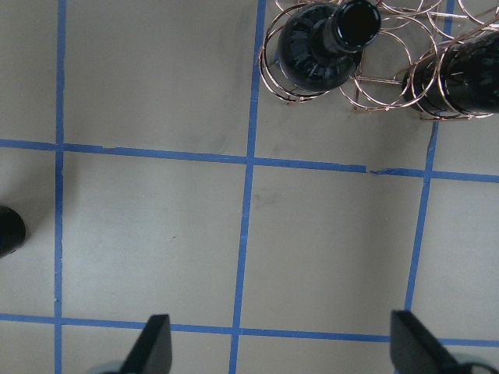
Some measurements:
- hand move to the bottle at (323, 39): Right 3.5 cm / up 14.9 cm / forward 9.2 cm.
